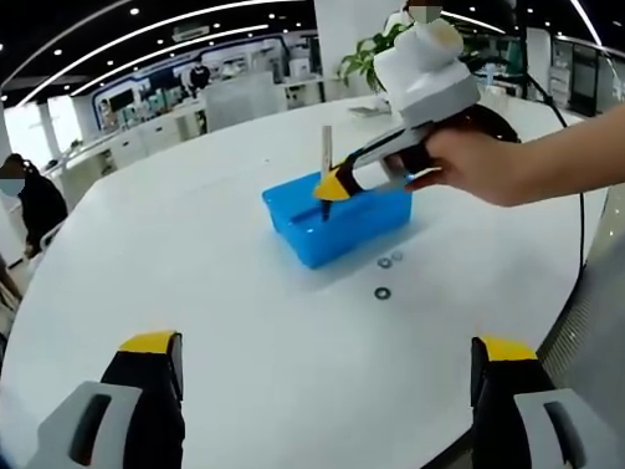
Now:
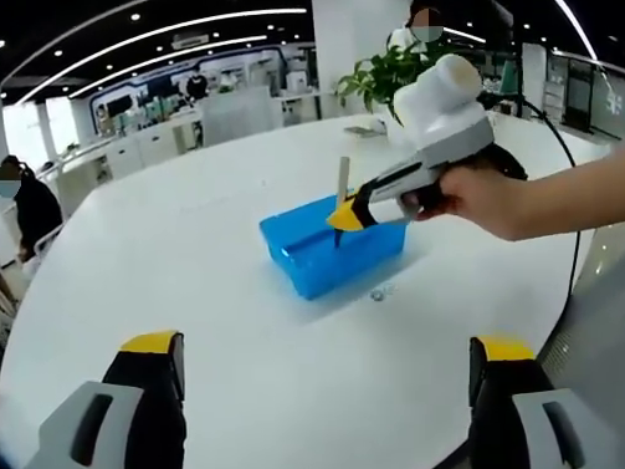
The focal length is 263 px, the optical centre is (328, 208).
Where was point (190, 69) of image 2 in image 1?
[192, 60]
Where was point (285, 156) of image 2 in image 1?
[288, 136]
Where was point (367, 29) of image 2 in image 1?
[367, 13]
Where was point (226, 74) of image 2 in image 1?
[229, 64]
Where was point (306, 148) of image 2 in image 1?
[310, 128]
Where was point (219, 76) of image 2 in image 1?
[221, 66]
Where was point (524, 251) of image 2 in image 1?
[534, 222]
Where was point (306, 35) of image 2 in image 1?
[308, 23]
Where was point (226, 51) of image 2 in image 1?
[228, 41]
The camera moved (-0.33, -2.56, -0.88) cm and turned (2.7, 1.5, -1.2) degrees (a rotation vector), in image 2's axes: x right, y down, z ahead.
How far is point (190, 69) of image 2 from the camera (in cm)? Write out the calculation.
In image 1: (192, 60)
Lens distortion: too large to triangulate
Depth by eye ≈ 404.9 cm
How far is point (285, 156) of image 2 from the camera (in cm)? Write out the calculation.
In image 1: (288, 136)
Lens distortion: small
Corrected for the turn = (288, 136) rotated by (-2.7, -1.5, 1.2) degrees = (283, 148)
Parallax in y = 148 − 156 = -8 px, too small to triangulate
Depth by eye ≈ 76.6 cm
